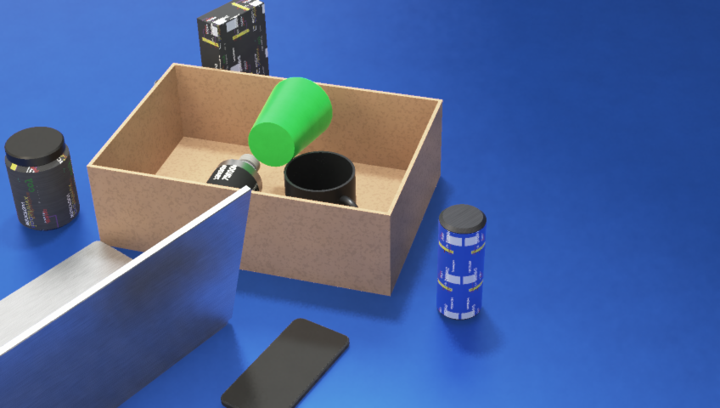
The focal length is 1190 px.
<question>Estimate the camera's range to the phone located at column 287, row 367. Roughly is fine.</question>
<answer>~131 cm</answer>
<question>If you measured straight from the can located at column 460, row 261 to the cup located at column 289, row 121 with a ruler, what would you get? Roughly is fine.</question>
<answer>~29 cm</answer>
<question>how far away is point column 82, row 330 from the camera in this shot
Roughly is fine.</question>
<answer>~112 cm</answer>
